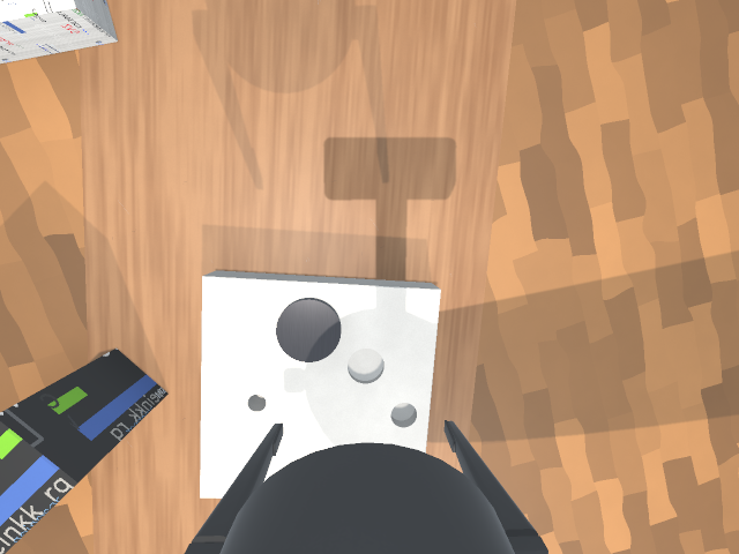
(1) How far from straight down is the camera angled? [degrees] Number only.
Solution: 9
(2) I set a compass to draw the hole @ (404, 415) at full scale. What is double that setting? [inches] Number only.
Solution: 0.7
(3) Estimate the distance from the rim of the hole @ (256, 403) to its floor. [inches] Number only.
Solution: 0.8
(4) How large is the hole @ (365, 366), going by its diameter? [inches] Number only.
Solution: 0.9
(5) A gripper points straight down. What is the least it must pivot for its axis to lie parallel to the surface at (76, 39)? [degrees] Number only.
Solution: 0
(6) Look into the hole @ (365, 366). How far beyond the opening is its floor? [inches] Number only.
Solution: 0.2
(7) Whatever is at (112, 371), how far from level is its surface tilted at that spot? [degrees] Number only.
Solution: 90
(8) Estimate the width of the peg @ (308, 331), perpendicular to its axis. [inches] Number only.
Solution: 1.6
